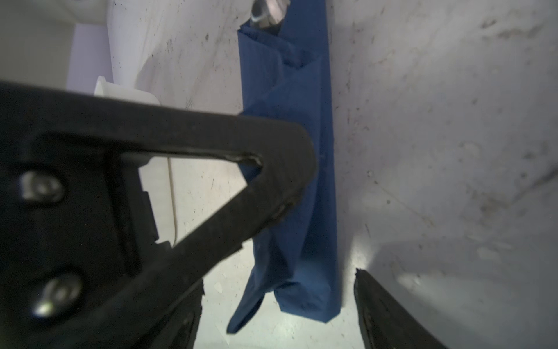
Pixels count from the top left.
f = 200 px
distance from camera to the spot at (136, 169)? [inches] Approximately 2.7 in
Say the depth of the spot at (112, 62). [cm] Approximately 52.0 cm
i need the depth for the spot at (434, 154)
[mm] Approximately 78 mm
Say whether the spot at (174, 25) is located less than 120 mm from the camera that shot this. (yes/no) No
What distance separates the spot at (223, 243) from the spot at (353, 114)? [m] Approximately 0.084 m
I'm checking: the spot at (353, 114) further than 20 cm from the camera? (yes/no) No
